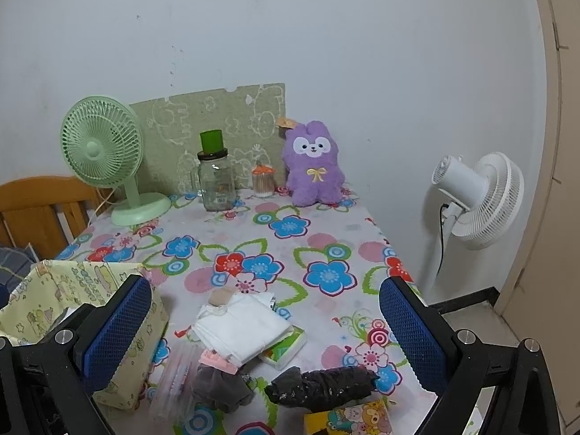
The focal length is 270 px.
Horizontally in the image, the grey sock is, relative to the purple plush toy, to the left.
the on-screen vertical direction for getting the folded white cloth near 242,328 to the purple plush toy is up
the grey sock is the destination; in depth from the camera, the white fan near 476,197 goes closer
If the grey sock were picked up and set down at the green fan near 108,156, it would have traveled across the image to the left.
